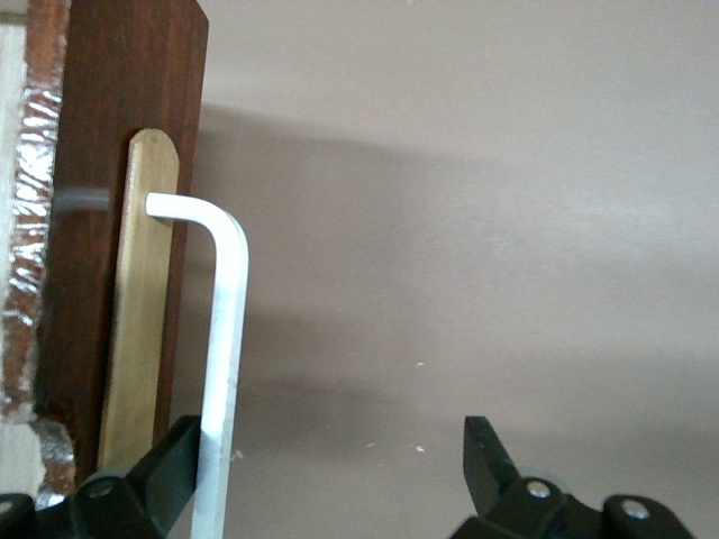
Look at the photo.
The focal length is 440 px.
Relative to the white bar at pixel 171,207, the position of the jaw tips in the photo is lower.
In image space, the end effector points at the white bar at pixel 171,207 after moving up.
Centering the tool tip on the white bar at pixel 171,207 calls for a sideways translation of 5.3 cm to the left.
